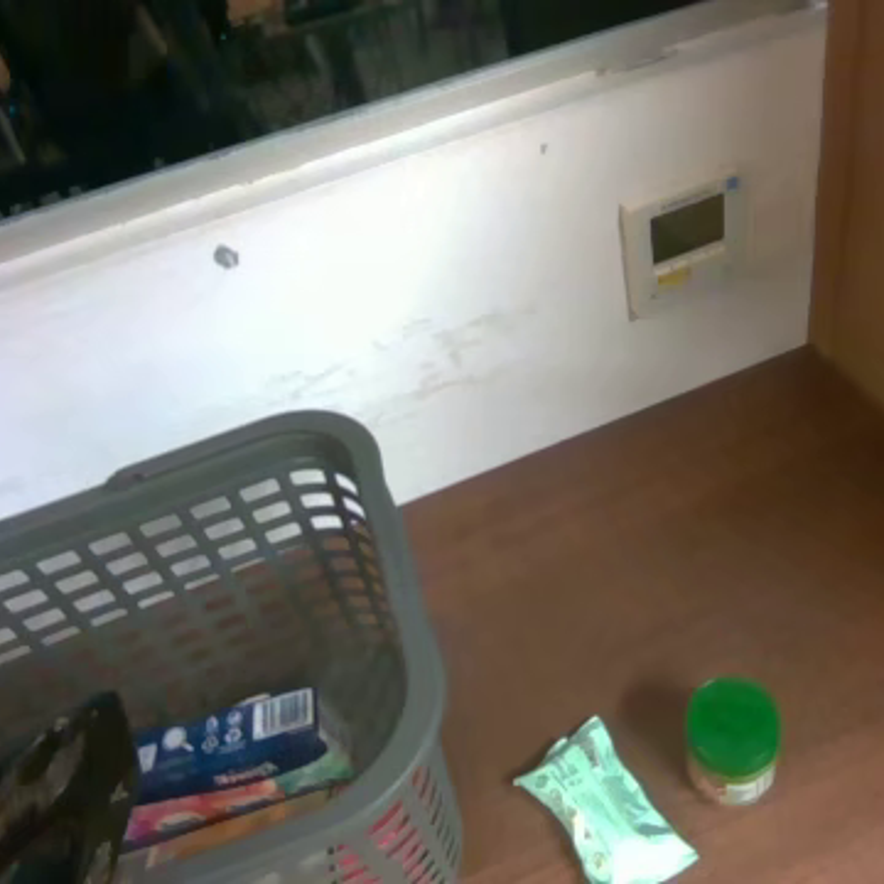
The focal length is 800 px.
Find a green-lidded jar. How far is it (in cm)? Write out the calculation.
Pixel: (732, 715)
Endpoints: (732, 678), (732, 804)
Size in pixels = 804 - 678 = 126 px
Real size: about 9.2 cm
Depth = focal length * real size / size in pixels = 800 * 9.2 / 126 = 58.4 cm
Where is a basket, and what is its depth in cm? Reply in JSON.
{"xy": [202, 588], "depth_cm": 61.5}
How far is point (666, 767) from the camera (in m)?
0.623
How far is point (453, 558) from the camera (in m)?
0.801
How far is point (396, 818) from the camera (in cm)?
38.8
